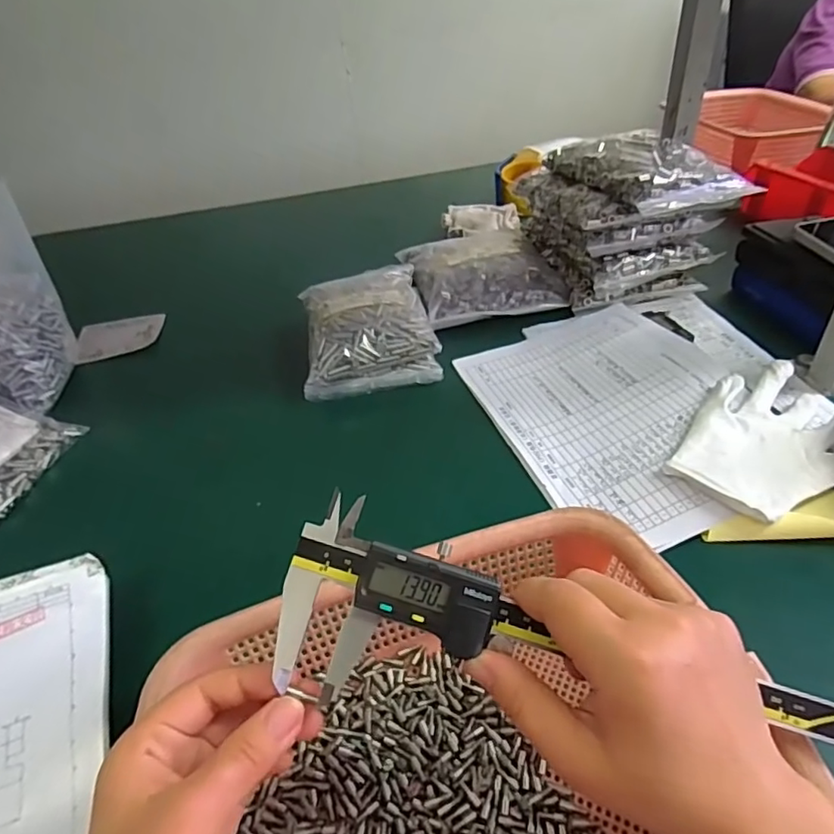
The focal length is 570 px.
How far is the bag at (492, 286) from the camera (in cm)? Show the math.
Opposite edges: (396, 254), (567, 304)
Physical size ≈ 23.0 cm
Size in the image = √((567 − 396)² + (304 − 254)²) = 178 px
Distance from the camera = focal length × physical size / size in the image = 570 × 23.0 / 178 = 73.7 cm
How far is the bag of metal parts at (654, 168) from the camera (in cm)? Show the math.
Opposite edges: (545, 160), (761, 189)
Physical size ≈ 25.6 cm
Size in the image = √((761 − 545)² + (189 − 160)²) = 218 px
Distance from the camera = focal length × physical size / size in the image = 570 × 25.6 / 218 = 66.9 cm
